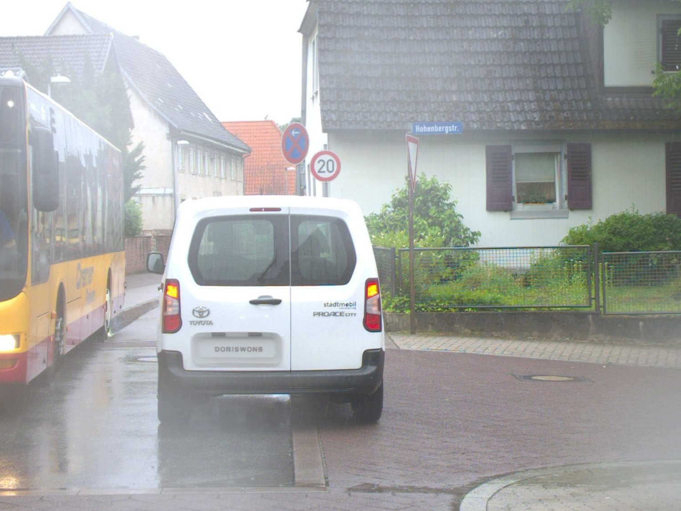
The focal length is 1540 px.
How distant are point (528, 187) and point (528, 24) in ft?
12.2

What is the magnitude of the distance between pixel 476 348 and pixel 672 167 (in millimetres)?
12546

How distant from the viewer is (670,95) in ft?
92.6

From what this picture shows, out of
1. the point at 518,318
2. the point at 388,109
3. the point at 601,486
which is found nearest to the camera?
the point at 601,486

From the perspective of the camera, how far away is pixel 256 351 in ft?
38.2

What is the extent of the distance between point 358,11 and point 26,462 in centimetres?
2051

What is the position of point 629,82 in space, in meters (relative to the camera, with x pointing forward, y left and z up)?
(30.42, -5.67, 3.37)

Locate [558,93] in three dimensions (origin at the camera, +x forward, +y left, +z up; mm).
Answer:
(30361, -4268, 3164)

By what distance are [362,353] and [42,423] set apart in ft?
8.62

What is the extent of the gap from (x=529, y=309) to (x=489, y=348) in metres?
1.57

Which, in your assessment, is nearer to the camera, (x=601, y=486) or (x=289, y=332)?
(x=601, y=486)

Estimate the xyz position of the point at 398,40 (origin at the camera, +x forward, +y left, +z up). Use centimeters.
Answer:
(3114, -118, 430)

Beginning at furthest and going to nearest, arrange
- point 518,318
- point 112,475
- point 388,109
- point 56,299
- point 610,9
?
point 388,109 → point 610,9 → point 518,318 → point 56,299 → point 112,475

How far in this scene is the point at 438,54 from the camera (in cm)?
3089

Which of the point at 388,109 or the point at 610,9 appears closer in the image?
the point at 610,9

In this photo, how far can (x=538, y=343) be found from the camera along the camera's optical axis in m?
19.4

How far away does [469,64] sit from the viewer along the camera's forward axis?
1209 inches

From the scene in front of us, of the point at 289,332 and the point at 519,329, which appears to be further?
the point at 519,329

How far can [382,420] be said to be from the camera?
38.6ft

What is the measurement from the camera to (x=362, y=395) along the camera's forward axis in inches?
458

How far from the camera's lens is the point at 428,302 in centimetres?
2043

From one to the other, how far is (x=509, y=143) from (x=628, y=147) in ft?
7.66

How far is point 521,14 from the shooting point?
31.5 metres
